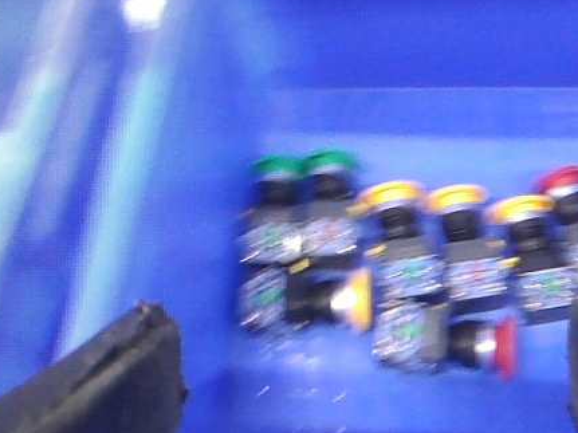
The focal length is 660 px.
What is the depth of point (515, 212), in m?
0.41
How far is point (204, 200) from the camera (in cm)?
35.8
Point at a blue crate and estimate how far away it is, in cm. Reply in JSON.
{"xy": [491, 46], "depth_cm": 45.7}
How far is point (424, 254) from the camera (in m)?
0.40
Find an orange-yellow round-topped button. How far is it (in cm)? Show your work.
Pixel: (461, 193)
Edge pixels: (427, 202), (486, 190)
Size in pixels = √((486 − 427)² + (202 − 190)²) = 60 px
Real size ≈ 3.9 cm
Distance from the camera = focal length × real size / size in pixels = 660 × 3.9 / 60 = 42.9 cm
